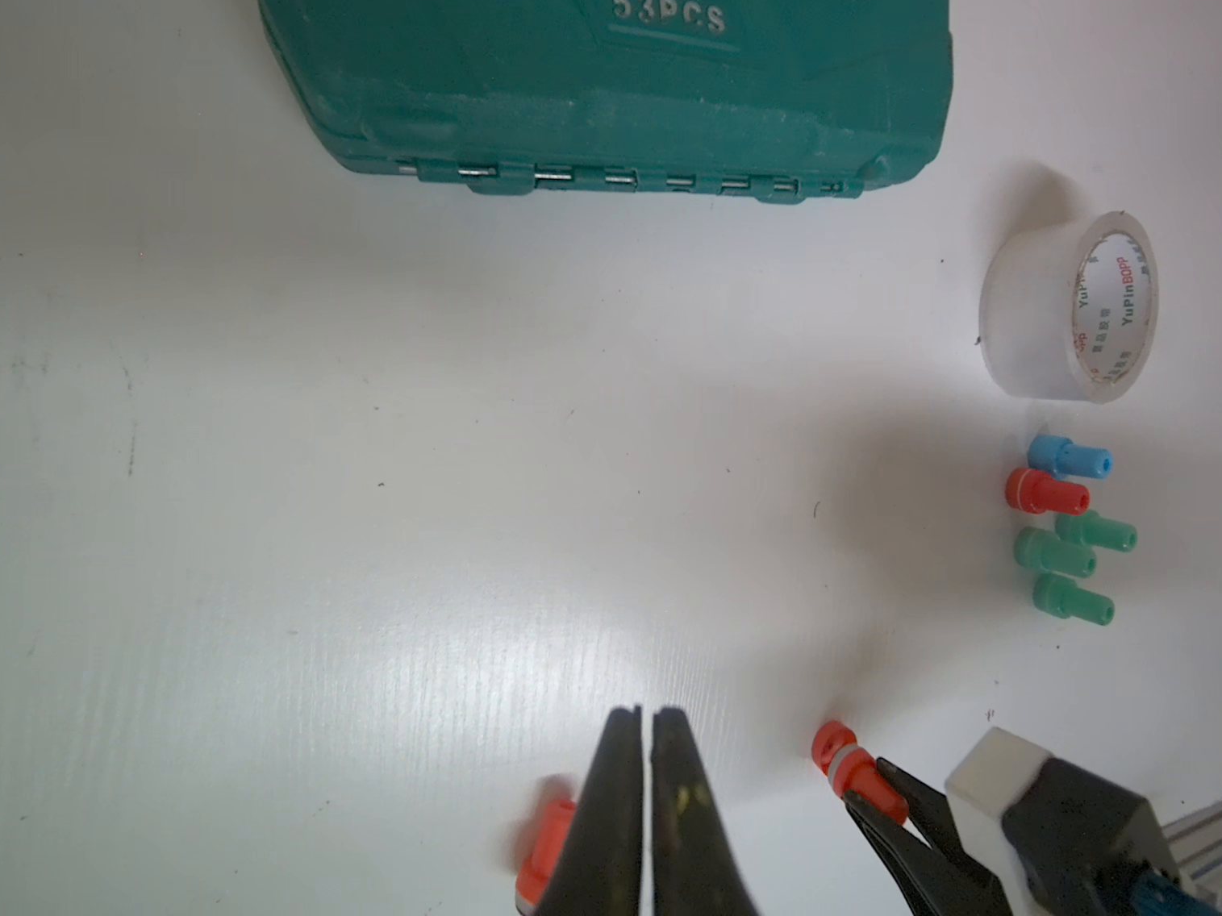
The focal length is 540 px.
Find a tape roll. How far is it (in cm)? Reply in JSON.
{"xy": [1067, 309], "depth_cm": 28.4}
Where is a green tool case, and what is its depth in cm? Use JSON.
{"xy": [502, 71], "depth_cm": 15.0}
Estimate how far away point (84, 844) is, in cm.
16.9
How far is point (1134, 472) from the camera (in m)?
0.412
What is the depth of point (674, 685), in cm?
25.5
